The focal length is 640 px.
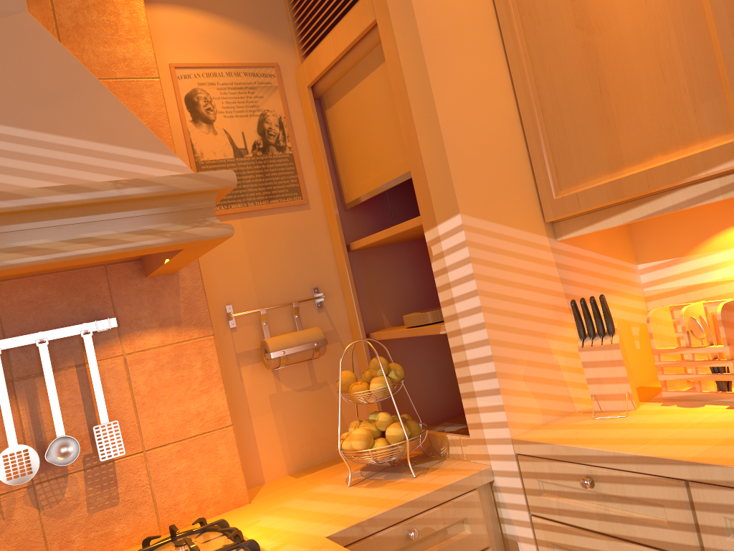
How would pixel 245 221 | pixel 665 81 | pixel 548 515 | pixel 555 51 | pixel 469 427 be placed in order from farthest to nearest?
1. pixel 245 221
2. pixel 469 427
3. pixel 555 51
4. pixel 548 515
5. pixel 665 81

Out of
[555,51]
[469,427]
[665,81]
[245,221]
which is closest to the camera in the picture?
[665,81]

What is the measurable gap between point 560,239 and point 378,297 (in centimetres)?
74

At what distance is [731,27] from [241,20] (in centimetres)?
149

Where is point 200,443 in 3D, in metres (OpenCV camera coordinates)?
(-0.45, 0.45, 1.72)

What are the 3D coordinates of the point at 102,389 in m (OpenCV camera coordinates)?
(-0.67, 0.29, 1.62)

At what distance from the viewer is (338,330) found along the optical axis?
2.13 m

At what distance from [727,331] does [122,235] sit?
1.31m

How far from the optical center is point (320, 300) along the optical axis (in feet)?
6.93

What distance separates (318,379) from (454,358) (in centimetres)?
56

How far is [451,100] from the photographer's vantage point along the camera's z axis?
159 cm

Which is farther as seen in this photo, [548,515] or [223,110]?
[223,110]

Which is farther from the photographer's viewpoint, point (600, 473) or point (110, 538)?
point (110, 538)

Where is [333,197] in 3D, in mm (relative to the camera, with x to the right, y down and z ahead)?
(-111, -259, 2120)

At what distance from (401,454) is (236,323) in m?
0.65

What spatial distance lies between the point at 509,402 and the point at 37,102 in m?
1.23

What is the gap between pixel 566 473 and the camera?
1.40 m

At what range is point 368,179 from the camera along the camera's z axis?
6.63 feet

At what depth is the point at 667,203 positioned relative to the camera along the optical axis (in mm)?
1408

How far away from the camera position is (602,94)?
1.48 metres

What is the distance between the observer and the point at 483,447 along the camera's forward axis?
1.64 meters

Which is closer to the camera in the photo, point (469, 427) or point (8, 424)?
point (8, 424)

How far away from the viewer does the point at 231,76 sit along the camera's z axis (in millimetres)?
2072
